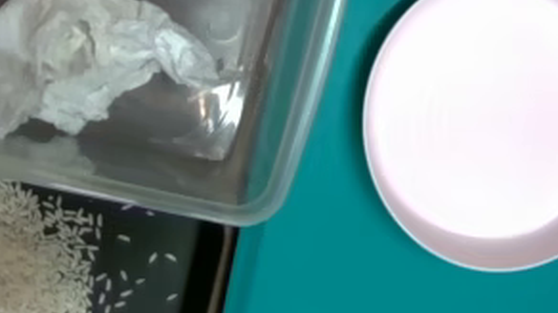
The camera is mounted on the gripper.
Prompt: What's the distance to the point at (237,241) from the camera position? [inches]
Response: 14.7 in

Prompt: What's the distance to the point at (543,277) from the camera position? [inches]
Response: 16.6 in

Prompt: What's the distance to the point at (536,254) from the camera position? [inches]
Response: 15.9 in

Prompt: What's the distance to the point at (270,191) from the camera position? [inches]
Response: 10.9 in

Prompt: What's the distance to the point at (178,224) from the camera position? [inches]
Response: 14.7 in

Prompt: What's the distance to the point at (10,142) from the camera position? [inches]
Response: 11.8 in

